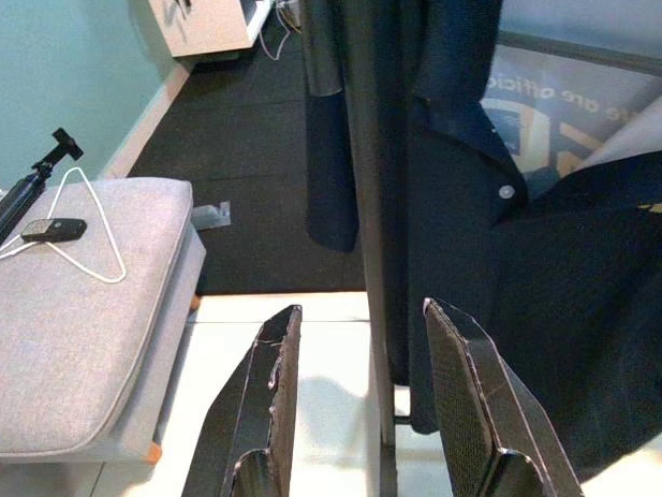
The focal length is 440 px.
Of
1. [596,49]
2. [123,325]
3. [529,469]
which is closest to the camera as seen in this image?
[529,469]

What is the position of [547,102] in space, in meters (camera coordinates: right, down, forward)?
(0.127, -0.086, 0.253)

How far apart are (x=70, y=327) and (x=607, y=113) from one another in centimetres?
66.5

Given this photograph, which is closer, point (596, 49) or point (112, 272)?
point (596, 49)

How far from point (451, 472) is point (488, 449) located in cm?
2.2

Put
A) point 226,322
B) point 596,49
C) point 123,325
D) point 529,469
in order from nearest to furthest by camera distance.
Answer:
point 529,469
point 596,49
point 123,325
point 226,322

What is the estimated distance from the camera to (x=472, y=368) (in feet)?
0.26

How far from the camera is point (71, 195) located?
799 mm

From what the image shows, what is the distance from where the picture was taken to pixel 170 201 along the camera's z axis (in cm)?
78.7

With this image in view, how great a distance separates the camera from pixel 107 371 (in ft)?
1.88

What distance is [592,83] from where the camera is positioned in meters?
0.23

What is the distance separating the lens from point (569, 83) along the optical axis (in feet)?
0.79

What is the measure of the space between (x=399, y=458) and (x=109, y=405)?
1.604 ft

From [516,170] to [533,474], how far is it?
0.25 metres

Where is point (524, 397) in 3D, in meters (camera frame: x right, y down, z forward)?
(0.033, 0.026, 0.074)

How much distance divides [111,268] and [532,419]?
713mm

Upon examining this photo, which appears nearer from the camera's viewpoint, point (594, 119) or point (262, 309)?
point (594, 119)

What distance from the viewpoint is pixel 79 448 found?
1.744ft

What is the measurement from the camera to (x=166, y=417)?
0.84 metres

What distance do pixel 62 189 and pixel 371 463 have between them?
76.1cm

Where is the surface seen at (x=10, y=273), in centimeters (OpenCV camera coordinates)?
(-51.1, 3.9, 68.3)

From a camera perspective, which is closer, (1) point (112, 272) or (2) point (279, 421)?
(2) point (279, 421)

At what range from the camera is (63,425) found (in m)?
0.53
